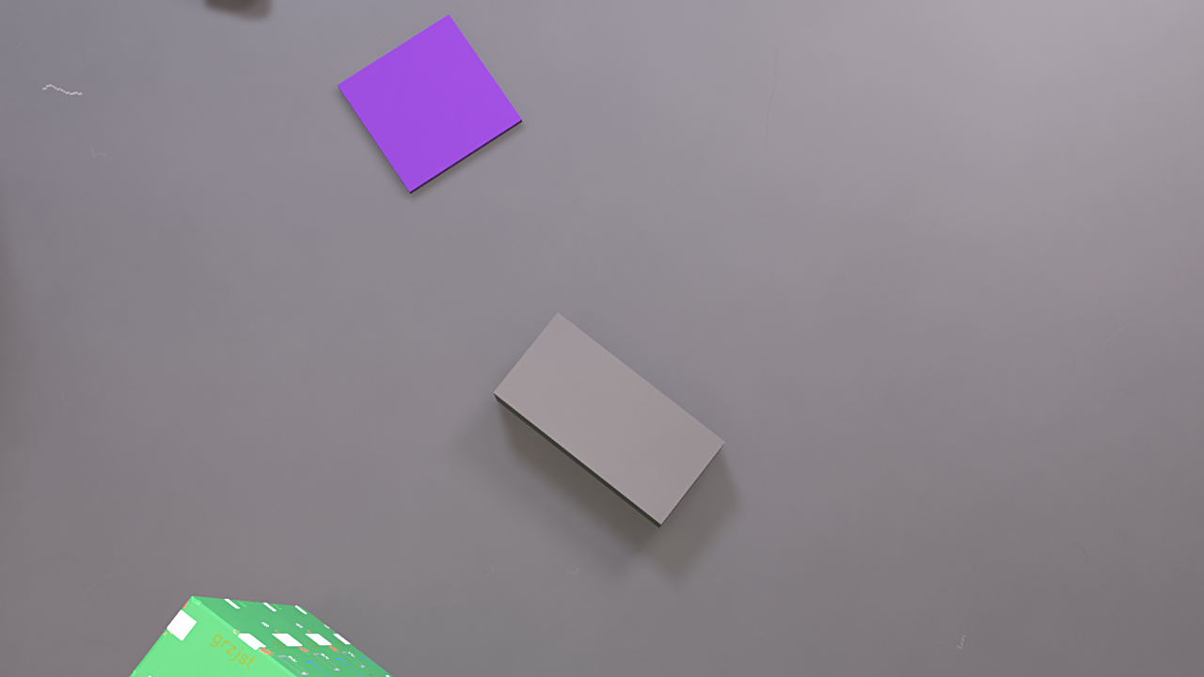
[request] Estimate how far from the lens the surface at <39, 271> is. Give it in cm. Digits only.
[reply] 59.5
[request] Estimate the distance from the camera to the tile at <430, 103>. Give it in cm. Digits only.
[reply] 60.3
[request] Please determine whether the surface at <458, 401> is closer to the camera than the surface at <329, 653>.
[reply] No.
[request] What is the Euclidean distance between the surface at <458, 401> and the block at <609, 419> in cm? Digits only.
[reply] 5.7
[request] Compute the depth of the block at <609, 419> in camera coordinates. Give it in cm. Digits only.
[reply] 56.5
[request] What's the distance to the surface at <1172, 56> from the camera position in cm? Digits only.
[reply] 60.9
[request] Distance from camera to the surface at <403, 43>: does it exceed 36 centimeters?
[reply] Yes.
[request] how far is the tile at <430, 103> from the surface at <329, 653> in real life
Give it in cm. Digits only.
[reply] 20.5
